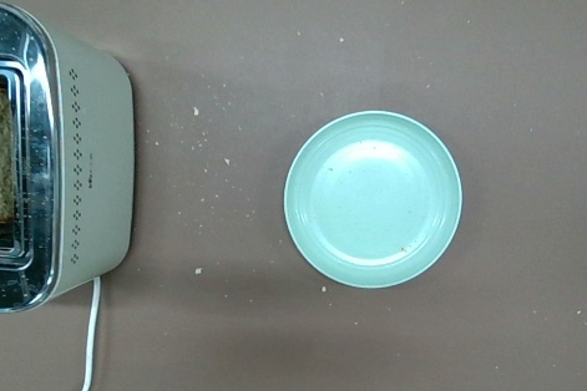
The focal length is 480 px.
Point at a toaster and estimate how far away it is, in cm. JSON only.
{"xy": [70, 94], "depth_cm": 39.8}
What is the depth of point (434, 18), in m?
0.531
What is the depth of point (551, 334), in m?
0.590
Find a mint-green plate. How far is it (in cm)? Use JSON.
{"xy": [372, 186], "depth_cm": 55.8}
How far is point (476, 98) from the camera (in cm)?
54.6
